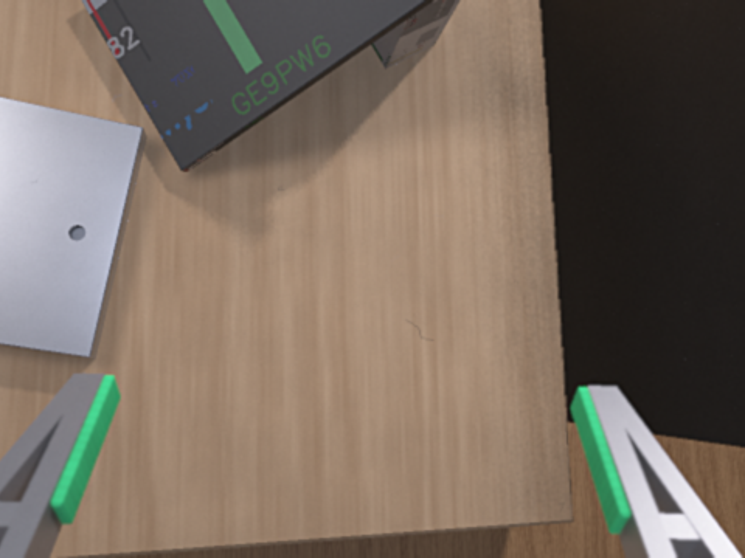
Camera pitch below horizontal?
Around 76 deg.
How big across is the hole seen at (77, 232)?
Around 7 mm.
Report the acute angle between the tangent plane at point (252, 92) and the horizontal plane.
Around 27 deg.
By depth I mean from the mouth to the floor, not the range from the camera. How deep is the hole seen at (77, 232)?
Around 6 mm.
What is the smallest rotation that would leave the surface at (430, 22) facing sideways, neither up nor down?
Around 0 deg.
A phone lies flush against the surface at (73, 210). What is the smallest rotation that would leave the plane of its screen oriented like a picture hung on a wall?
Around 90 deg.
